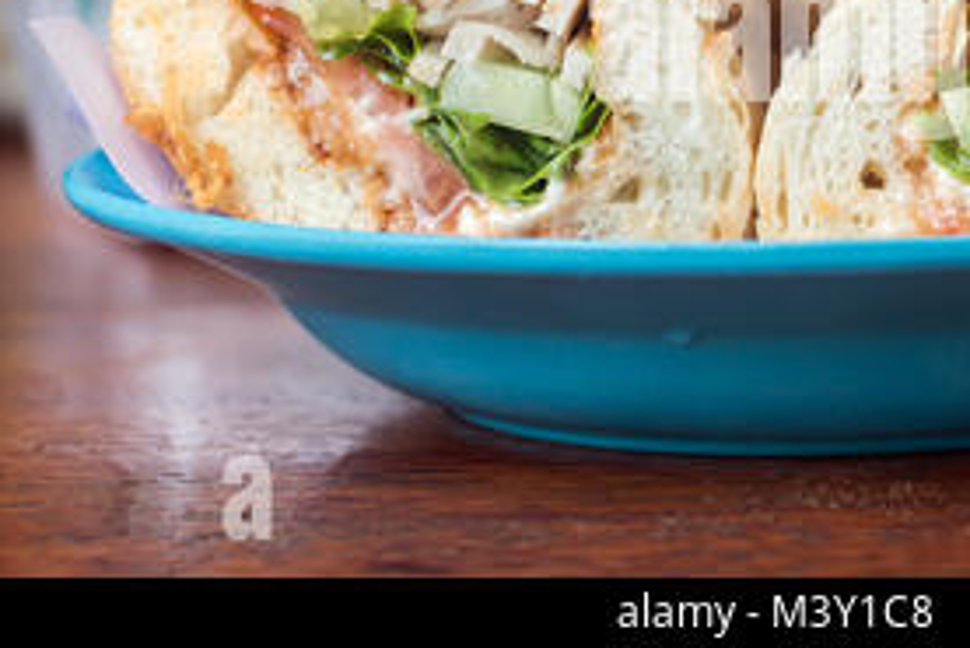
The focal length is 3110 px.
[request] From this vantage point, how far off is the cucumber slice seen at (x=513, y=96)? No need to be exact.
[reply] 49 centimetres.
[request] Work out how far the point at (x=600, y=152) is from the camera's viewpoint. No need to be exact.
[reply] 49 centimetres.
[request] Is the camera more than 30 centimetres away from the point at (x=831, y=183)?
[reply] Yes.
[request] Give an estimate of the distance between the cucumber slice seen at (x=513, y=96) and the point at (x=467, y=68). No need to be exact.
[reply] 1 centimetre.
